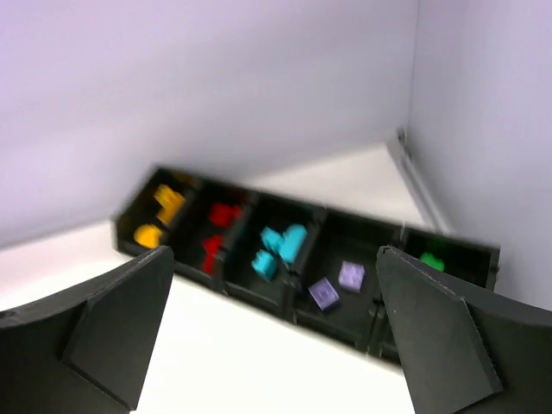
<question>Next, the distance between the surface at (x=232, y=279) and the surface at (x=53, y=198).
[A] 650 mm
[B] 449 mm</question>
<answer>B</answer>
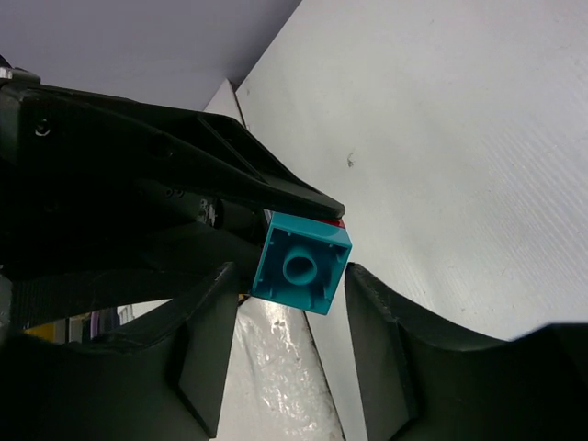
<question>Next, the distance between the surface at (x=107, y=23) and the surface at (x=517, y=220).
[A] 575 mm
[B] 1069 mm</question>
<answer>A</answer>
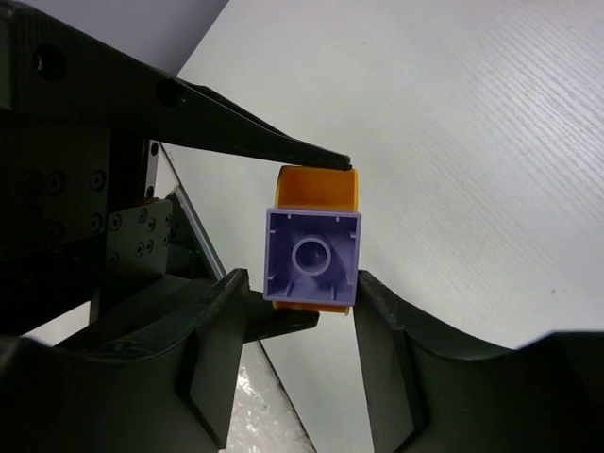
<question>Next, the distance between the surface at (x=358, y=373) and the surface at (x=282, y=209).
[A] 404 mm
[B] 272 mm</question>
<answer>B</answer>
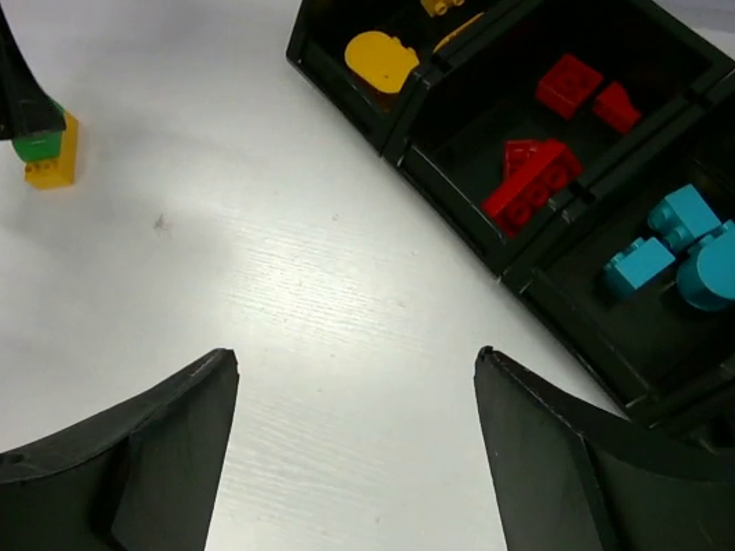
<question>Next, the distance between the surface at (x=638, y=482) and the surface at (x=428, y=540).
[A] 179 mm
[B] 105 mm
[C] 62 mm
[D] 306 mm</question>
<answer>D</answer>
